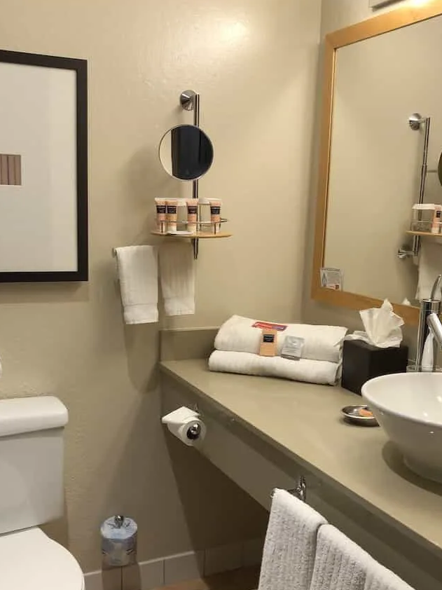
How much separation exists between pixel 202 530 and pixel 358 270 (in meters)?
1.10

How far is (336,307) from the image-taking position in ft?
7.68

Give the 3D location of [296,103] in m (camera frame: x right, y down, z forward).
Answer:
(0.26, -0.66, 2.41)

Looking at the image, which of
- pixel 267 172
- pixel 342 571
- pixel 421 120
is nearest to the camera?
pixel 342 571

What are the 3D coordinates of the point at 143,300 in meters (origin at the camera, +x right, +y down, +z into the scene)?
(-0.25, 0.02, 2.17)

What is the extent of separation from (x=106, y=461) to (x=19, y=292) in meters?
0.65

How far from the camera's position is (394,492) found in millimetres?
1306

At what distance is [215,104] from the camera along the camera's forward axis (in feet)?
7.49

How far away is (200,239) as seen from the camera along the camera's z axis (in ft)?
7.63

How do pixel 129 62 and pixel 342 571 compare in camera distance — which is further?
pixel 129 62

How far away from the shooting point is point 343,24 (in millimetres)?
2286

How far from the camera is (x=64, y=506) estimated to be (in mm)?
2112

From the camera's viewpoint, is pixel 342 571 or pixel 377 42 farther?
pixel 377 42

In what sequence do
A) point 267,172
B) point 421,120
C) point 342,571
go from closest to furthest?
point 342,571, point 421,120, point 267,172

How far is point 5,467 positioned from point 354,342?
1065mm

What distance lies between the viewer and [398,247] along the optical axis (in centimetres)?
203

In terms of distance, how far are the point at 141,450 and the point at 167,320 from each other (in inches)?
18.1

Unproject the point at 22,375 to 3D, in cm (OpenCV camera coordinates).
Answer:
(-62, 25, 213)

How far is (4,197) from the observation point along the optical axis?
6.65 feet

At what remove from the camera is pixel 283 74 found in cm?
238

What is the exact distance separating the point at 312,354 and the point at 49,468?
0.86 meters

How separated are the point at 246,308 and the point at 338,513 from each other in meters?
1.13
